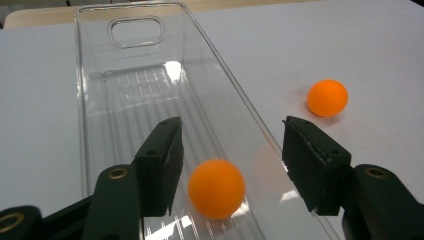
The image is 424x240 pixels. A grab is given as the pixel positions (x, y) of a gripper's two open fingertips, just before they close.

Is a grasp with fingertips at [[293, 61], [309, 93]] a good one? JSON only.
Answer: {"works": false, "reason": "finger_hits_object"}

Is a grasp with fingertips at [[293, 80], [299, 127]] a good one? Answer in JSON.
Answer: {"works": false, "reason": "slips"}

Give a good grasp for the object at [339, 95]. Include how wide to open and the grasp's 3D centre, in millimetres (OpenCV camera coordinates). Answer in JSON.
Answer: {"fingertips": [[297, 91], [346, 122]], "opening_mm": 60, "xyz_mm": [121, -15, 240]}

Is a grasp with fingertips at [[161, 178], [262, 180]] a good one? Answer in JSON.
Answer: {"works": true}

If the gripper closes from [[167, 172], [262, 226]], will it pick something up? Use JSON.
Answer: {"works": true}

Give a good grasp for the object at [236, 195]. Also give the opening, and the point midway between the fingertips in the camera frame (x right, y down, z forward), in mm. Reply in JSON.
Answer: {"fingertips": [[176, 180], [252, 212]], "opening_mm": 61, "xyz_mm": [1, 57, 163]}

